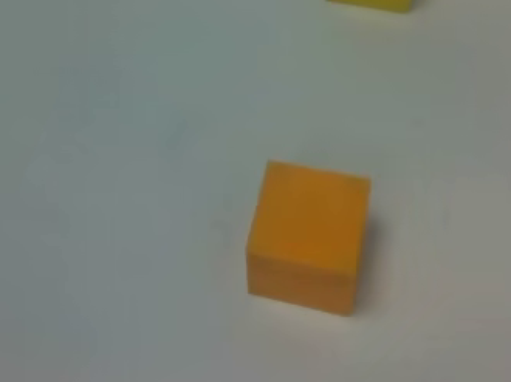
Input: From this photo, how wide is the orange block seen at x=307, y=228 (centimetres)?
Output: 4.0
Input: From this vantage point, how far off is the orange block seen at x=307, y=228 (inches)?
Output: 13.8
